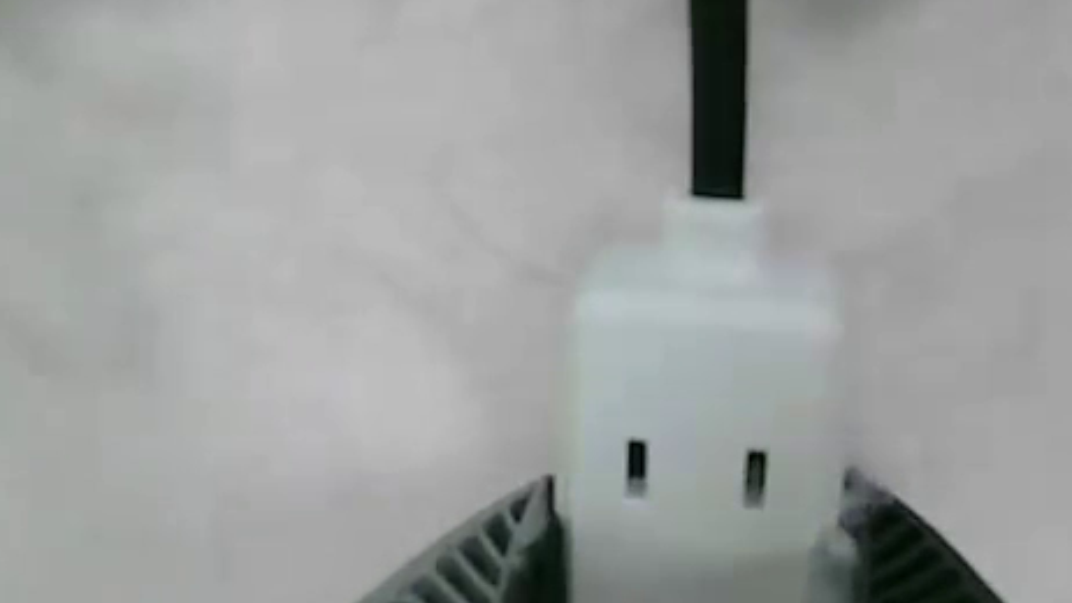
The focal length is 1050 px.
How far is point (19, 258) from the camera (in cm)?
11.0
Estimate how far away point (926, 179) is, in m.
0.103
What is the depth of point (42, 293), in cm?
11.1
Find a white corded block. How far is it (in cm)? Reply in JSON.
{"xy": [701, 453], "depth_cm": 10.5}
